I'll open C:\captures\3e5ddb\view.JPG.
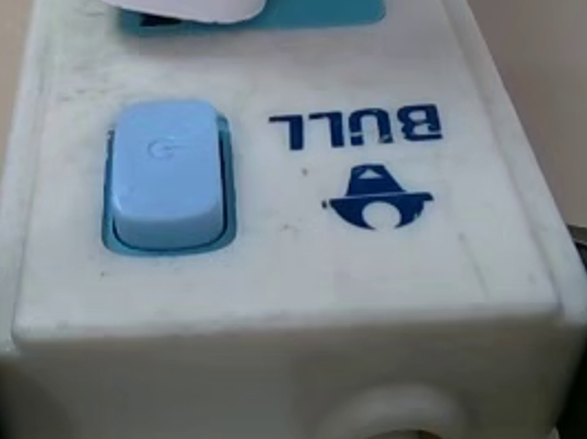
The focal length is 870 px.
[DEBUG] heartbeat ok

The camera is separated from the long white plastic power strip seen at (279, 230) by 8.3 cm.
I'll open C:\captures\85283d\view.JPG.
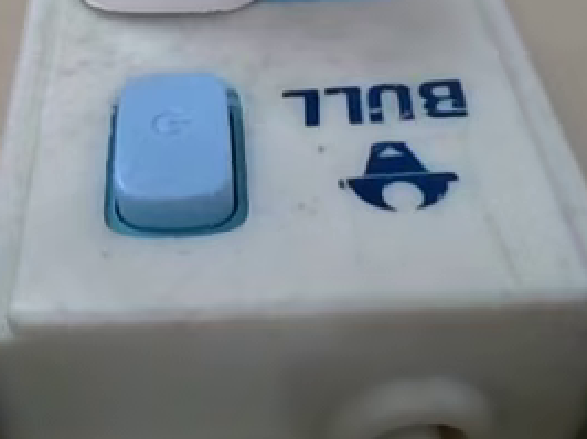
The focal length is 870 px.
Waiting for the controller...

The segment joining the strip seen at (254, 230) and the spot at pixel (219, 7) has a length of 3.1 cm.
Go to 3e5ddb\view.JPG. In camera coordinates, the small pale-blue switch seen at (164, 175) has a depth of 8.3 cm.
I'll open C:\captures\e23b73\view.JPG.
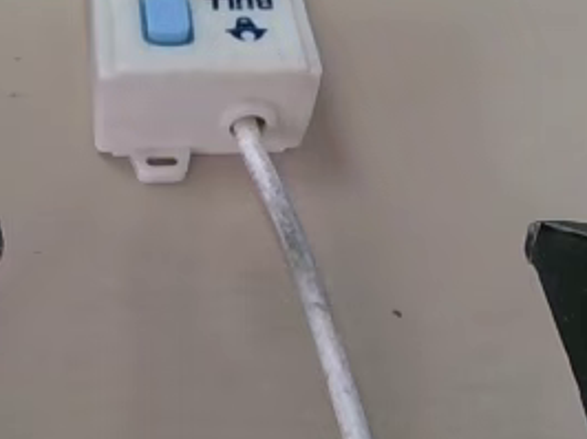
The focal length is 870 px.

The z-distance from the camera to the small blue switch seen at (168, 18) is 21.8 cm.
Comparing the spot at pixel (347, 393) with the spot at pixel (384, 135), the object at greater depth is the spot at pixel (384, 135).
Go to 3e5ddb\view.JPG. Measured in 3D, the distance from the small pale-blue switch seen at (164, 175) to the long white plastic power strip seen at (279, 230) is 1.2 cm.
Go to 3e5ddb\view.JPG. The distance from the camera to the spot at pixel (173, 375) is 7.9 cm.
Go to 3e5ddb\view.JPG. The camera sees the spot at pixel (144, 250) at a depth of 8.1 cm.
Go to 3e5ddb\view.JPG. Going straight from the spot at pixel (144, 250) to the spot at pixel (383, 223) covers 2.3 cm.
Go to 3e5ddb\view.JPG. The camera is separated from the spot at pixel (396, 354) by 8.0 cm.
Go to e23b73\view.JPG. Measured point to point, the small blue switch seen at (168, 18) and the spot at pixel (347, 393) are 10.2 cm apart.
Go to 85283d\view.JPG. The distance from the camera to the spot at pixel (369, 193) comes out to 8.1 cm.
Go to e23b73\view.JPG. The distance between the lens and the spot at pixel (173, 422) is 19.6 cm.
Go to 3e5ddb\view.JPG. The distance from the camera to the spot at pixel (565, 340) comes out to 8.1 cm.
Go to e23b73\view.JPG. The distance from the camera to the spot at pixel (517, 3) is 31.2 cm.
